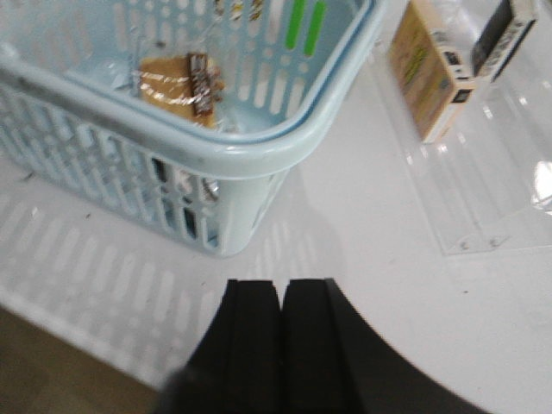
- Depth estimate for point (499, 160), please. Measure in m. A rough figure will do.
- 0.50 metres
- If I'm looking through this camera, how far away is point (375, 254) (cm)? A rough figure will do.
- 41 centimetres
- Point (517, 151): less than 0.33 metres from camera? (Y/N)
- N
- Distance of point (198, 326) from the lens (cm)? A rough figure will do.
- 35 centimetres
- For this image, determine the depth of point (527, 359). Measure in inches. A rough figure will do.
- 14 inches
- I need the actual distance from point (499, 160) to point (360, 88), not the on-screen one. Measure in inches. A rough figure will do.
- 7 inches
